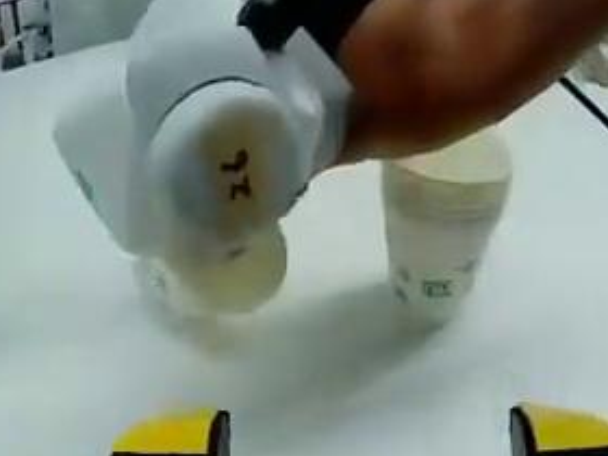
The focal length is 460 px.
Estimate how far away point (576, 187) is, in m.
0.44
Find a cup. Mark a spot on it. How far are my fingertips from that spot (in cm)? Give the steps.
Where the fingertips would meet: pixel (361, 379), depth: about 12.4 cm
Cup: pixel (446, 198), depth: about 23.2 cm
Ahead = object depth - fingertip depth = 23.2 - 12.4 = 10.8 cm
Right of the fingertips: about 4.1 cm
Down from the fingertips: about -5.2 cm
Total distance = sqrt(ahead^2 + right^2 + down^2) = sqrt(10.8^2 + 4.1^2 + (-5.2)^2) = 12.7 cm
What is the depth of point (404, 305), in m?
0.29
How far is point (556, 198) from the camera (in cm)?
42.3
